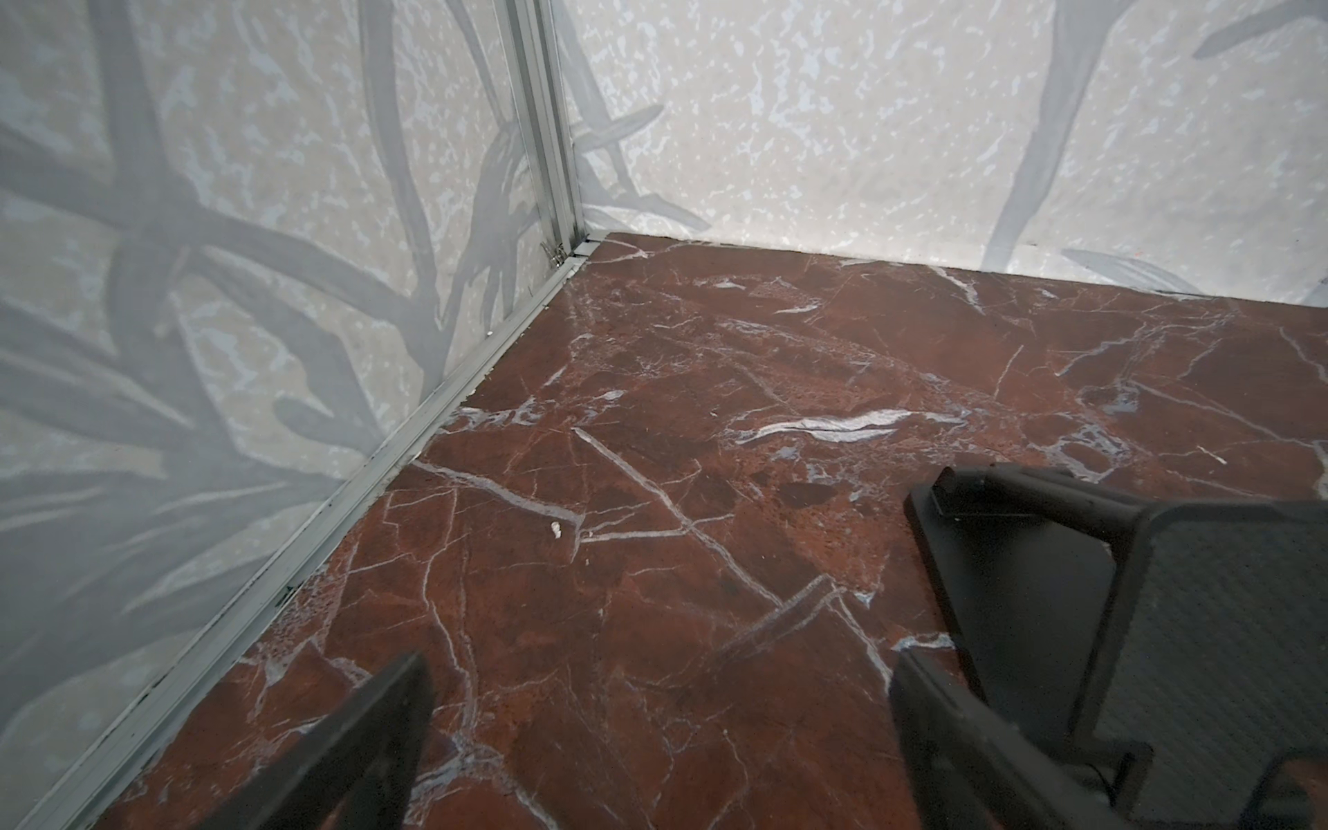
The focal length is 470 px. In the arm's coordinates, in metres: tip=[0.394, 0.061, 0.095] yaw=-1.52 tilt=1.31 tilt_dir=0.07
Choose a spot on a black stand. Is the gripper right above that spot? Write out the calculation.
Black stand: at (1150, 575)
Where the gripper would land: (674, 792)
Offset right in the image: about 0.112 m
Offset up in the image: about 0.018 m
Image right, in the arm's axes = (cos(yaw), sin(yaw)) = (cos(-1.52), sin(-1.52)) = (0.051, -0.999)
Image up, in the arm's axes = (-sin(yaw), cos(yaw)) = (0.999, 0.051)
Move = offset right * image right + offset up * image up = 0.112 * (0.051, -0.999) + 0.018 * (0.999, 0.051) = (0.024, -0.111) m
New position = tip + move = (0.394, 0.061) + (0.024, -0.111) = (0.418, -0.050) m
Distance to move = sqrt(0.024^2 + (-0.111)^2) = 0.114 m
Lined up (within 0.02 m)? 0.114 >= 0.02, so no
